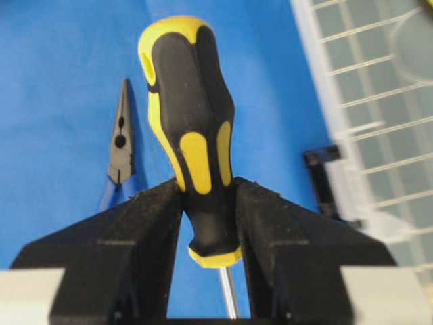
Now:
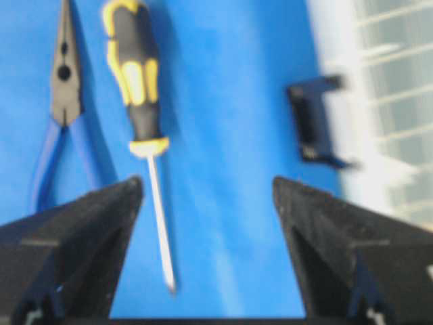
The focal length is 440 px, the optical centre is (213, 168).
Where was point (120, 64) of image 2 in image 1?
[164, 137]
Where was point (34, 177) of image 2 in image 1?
hidden
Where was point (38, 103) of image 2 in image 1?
[99, 165]
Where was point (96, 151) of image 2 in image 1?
hidden
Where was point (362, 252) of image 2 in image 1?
on the gripper
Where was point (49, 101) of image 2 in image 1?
[107, 163]
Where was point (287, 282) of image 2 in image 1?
out of view
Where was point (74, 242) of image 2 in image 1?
on the gripper
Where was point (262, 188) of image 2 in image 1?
hidden
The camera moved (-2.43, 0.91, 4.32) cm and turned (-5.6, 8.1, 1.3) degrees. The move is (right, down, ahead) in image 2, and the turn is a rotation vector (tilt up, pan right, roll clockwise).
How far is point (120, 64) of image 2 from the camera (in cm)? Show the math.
Same point in image 1: (164, 137)
Lens distortion: small
With the camera's turn undone = (164, 137) rotated by (5.6, -8.1, -1.3) degrees = (97, 94)
Parallax in y = 94 - 64 = 30 px
Pixels from centre = 94 - 168 = -74 px
Depth = (focal length × move down - pixels from centre × move ahead) / parallax = (440 × 0.91 - (-74) × 4.32) / 30 = (400.4 - (-319.68)) / 30 = 720.08 / 30 = 24.0 cm
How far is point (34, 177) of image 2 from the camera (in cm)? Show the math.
Same point in image 1: hidden, so can't triangulate
Depth ≈ 27.7 cm
